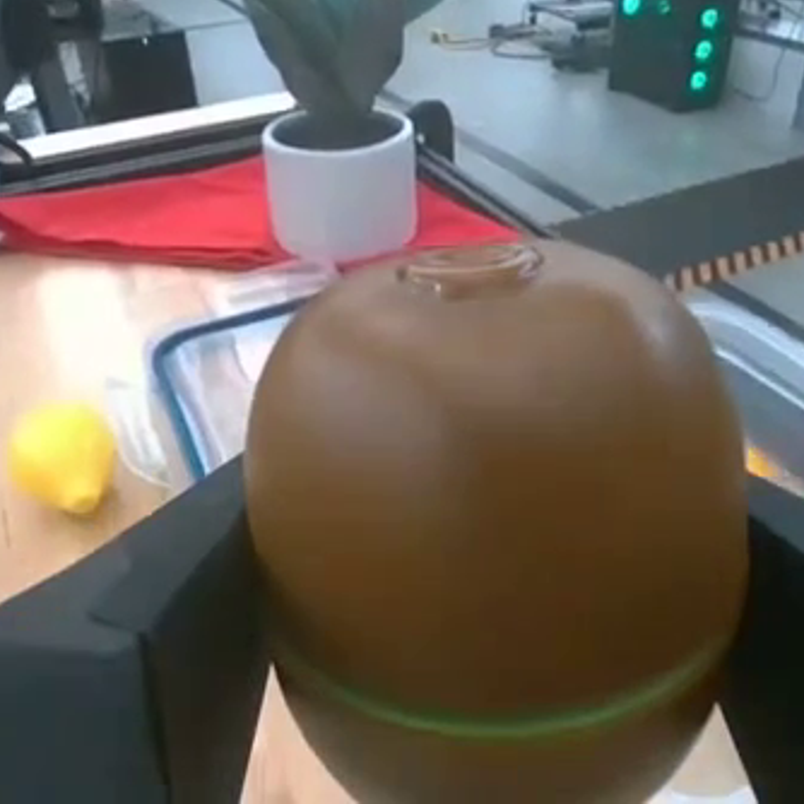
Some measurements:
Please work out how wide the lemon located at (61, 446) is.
4.1 cm, roughly.
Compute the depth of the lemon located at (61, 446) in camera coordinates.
It's 32.2 cm away.
